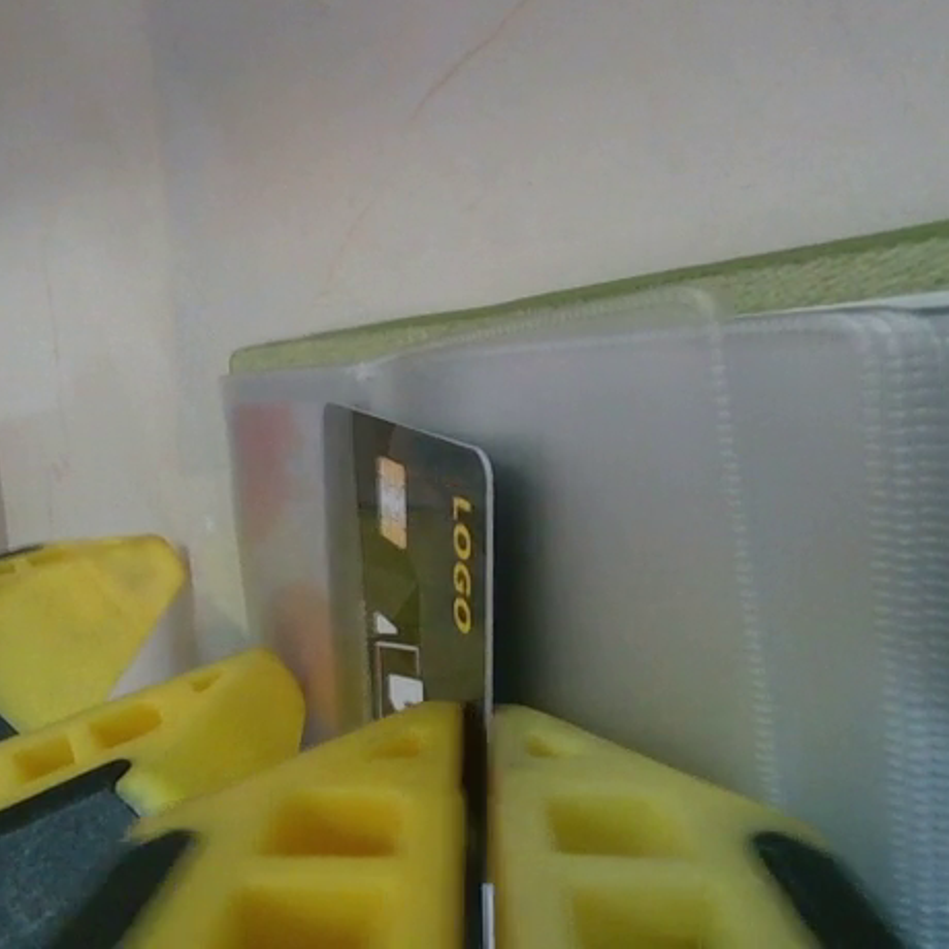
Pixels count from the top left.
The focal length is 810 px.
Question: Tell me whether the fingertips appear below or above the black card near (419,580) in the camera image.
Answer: below

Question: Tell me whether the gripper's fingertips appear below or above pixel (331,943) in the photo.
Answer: above

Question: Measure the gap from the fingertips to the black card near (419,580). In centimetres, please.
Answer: 2.9 centimetres

